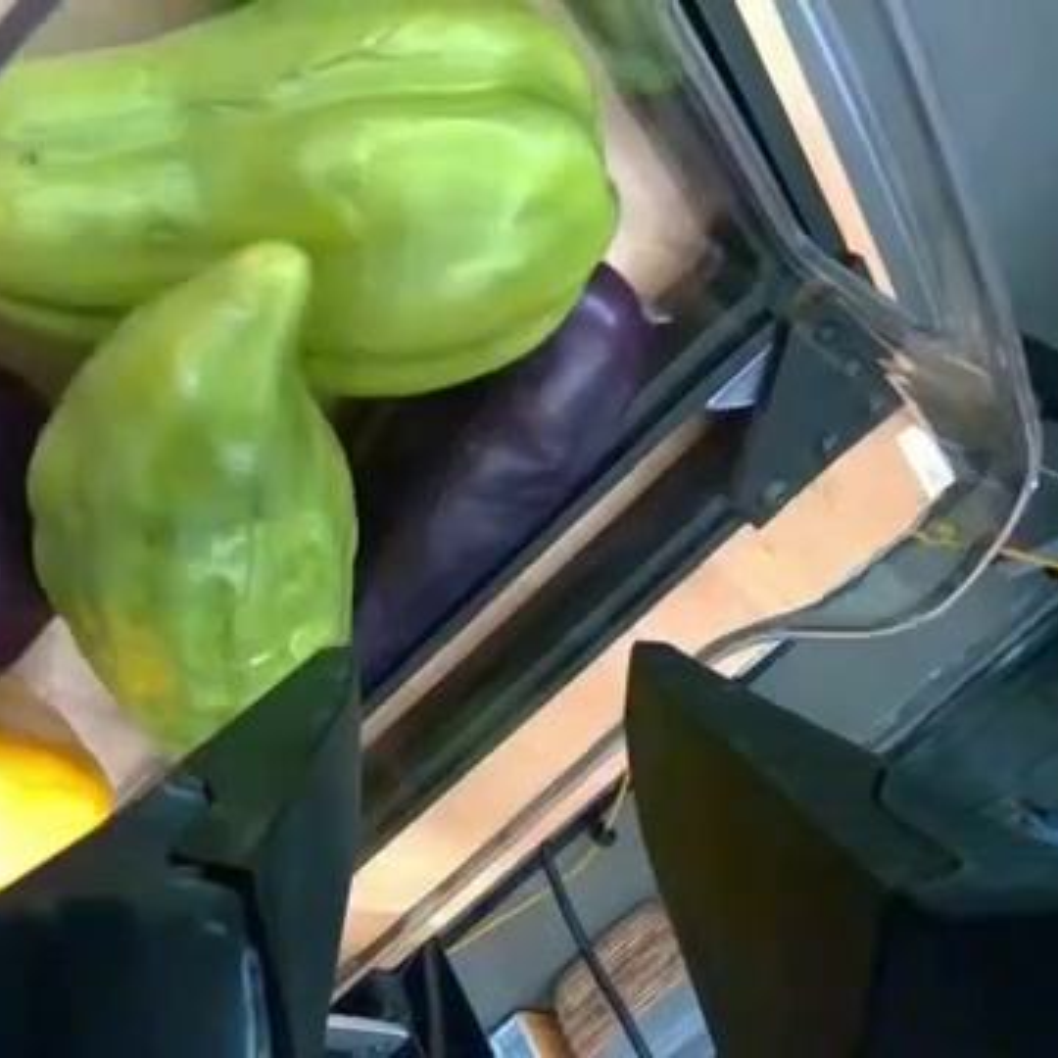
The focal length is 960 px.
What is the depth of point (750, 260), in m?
0.224
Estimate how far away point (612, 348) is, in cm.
18.9
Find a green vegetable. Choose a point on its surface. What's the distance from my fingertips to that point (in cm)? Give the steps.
Where the fingertips would meet: at (484, 692), depth ≈ 10.9 cm
Green vegetable: at (186, 480), depth ≈ 12.9 cm
Ahead = object depth − fingertip depth = 12.9 − 10.9 = 2.0 cm
Right of the fingertips ≈ -3.8 cm
Down from the fingertips ≈ -2.5 cm
Straight-line distance = √(ahead² + right² + down²) = √(2.0² + (-3.8)² + (-2.5)²) = 5.0 cm
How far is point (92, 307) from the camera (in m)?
0.143
